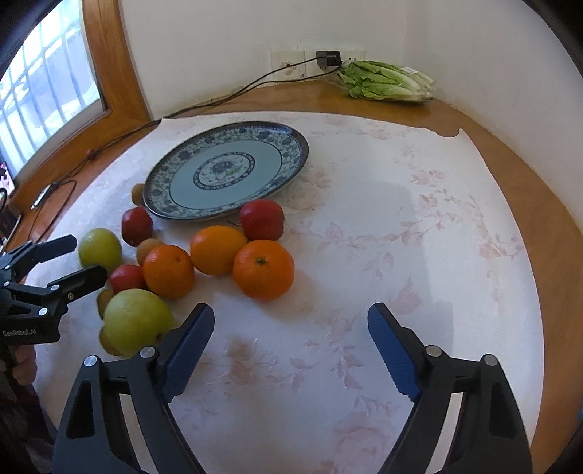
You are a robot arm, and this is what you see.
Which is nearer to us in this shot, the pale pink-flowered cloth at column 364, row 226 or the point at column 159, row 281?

The point at column 159, row 281.

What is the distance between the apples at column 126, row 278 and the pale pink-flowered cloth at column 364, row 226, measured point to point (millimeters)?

174 mm.

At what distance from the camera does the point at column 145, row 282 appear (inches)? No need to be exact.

5 in.

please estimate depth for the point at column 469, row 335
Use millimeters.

100 mm.

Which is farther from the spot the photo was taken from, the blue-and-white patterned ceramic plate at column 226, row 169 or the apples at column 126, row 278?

The blue-and-white patterned ceramic plate.

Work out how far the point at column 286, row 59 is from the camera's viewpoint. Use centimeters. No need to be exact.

42 cm.

